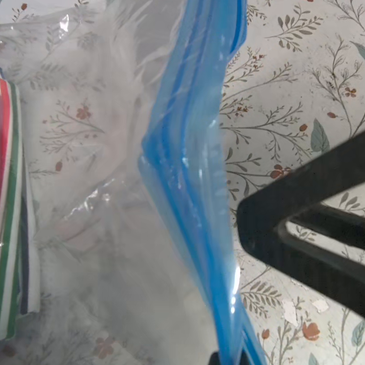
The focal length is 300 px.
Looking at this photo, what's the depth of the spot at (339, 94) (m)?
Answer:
Approx. 0.270 metres
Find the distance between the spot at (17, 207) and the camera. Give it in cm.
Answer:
Approx. 23.4 centimetres
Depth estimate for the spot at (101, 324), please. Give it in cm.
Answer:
Approx. 21.6 centimetres
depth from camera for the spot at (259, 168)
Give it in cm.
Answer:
Approx. 25.0 centimetres
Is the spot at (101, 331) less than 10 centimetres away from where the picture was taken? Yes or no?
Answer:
No
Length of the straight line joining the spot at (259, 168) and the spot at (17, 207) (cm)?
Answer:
Approx. 18.3 centimetres
